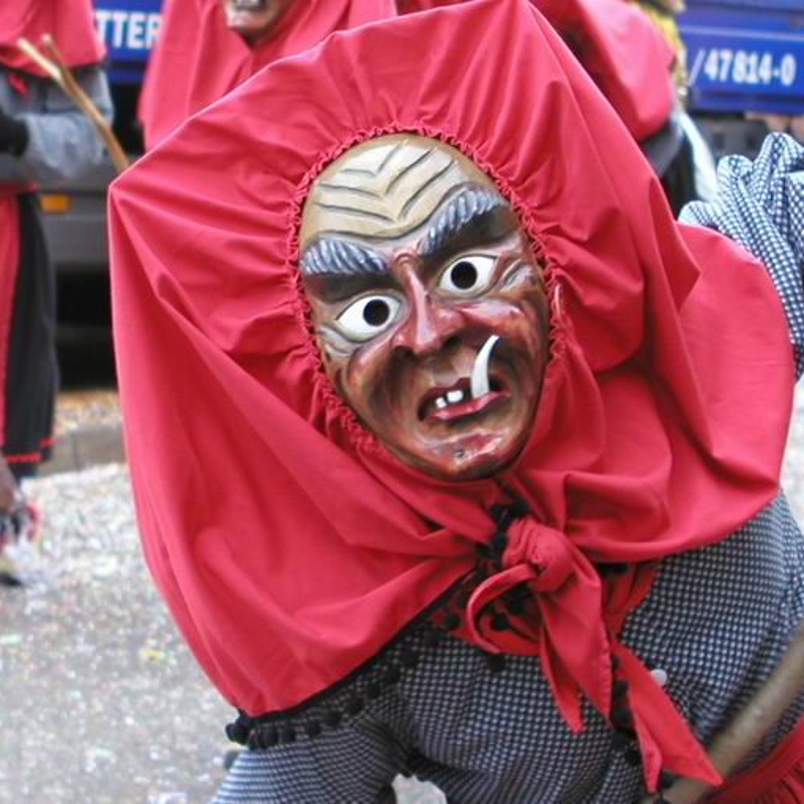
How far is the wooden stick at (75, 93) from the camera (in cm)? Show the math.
Endpoints: (21, 37), (125, 169)
True size ≈ 43.7 cm
Size in the image = √((125 - 21)² + (169 - 37)²) = 168 px
Focal length ≈ 1790 px
Distance = focal length × true size / size in the image = 1790 × 43.7 / 168 = 465.6 cm
